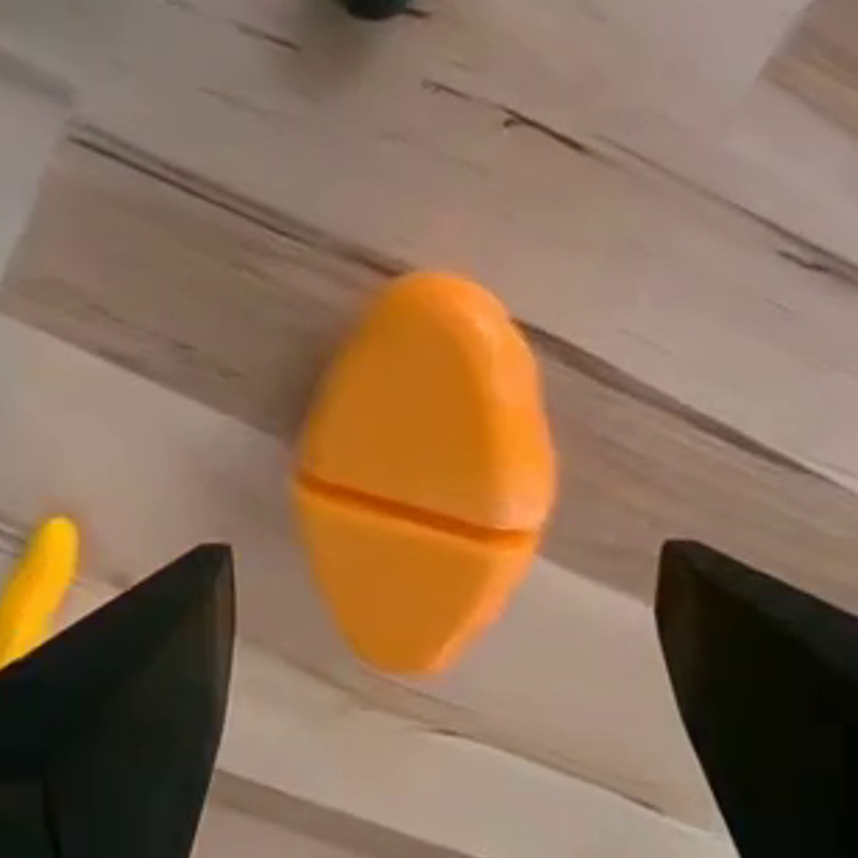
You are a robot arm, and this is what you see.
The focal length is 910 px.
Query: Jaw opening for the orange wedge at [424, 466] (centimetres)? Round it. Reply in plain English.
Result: The true width of the orange wedge at [424, 466] is 4 cm.
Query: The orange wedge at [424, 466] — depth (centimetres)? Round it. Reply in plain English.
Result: The orange wedge at [424, 466] lies at roughly 15 cm from the camera.
